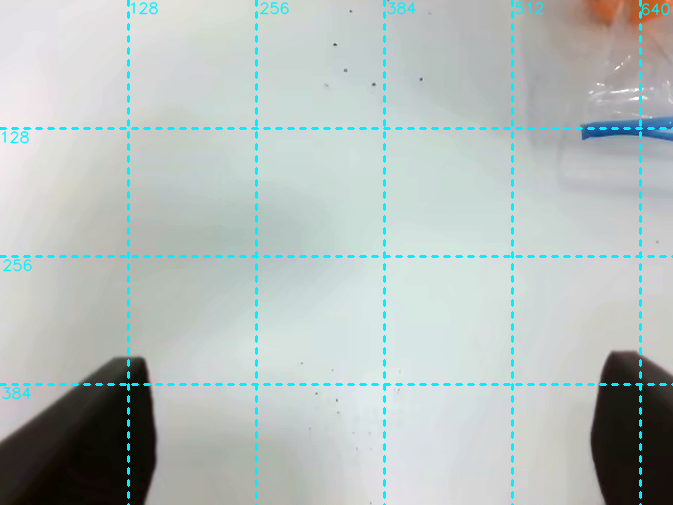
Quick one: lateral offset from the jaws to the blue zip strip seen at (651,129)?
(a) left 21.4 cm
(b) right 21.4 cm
(b)
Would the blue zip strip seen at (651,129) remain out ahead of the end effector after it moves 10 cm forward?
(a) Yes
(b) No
(a)
